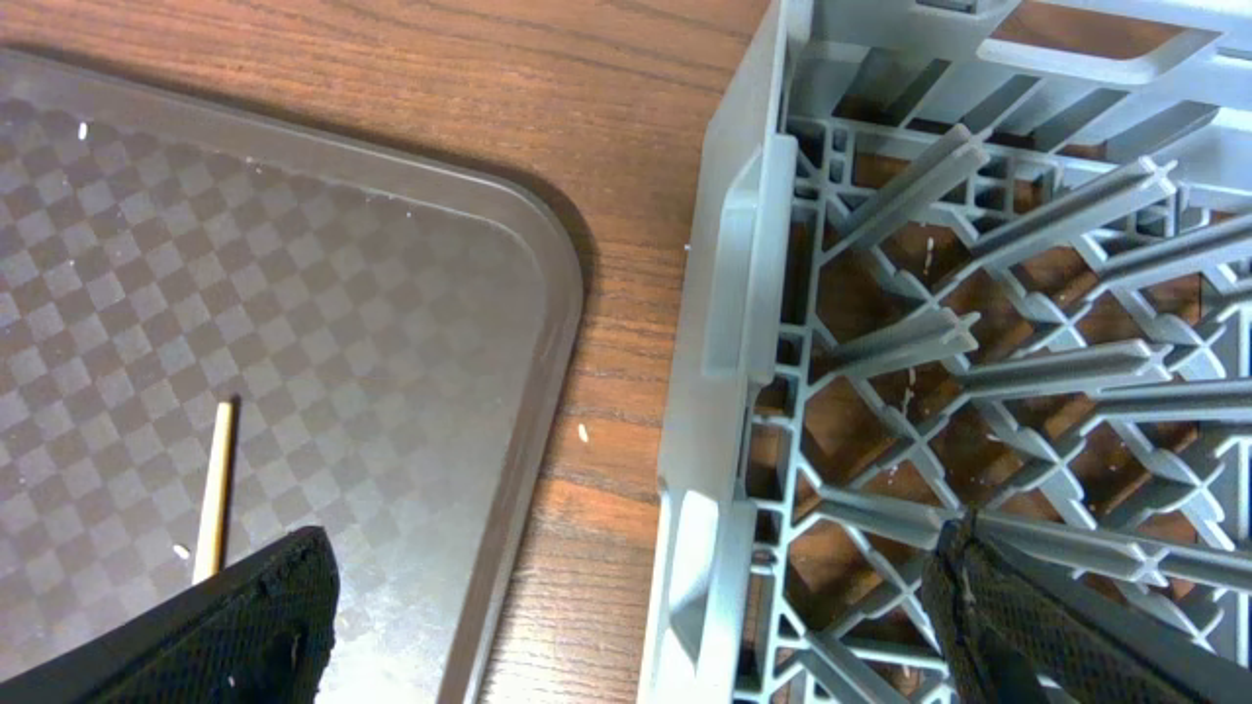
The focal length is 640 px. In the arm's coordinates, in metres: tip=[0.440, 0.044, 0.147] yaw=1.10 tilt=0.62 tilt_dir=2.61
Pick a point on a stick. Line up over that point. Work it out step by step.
Stick: pixel (223, 429)
Spot straight below the gripper: (605, 512)
Error right in the image ≈ -0.147 m
Error up in the image ≈ 0.031 m
Image right, in the arm's axes = (cos(yaw), sin(yaw)) = (cos(1.10), sin(1.10)) = (0.454, 0.891)
Image up, in the arm's axes = (-sin(yaw), cos(yaw)) = (-0.891, 0.454)
Move = error right × image right + error up × image up = -0.147 × (0.454, 0.891) + 0.031 × (-0.891, 0.454) = (-0.094, -0.117) m
New position = tip + move = (0.440, 0.044) + (-0.094, -0.117) = (0.346, -0.073) m
Length of the move = √((-0.094)² + (-0.117)²) = 0.150 m
Lined up before the move (within 0.02 m)? 0.150 ≥ 0.02, so no
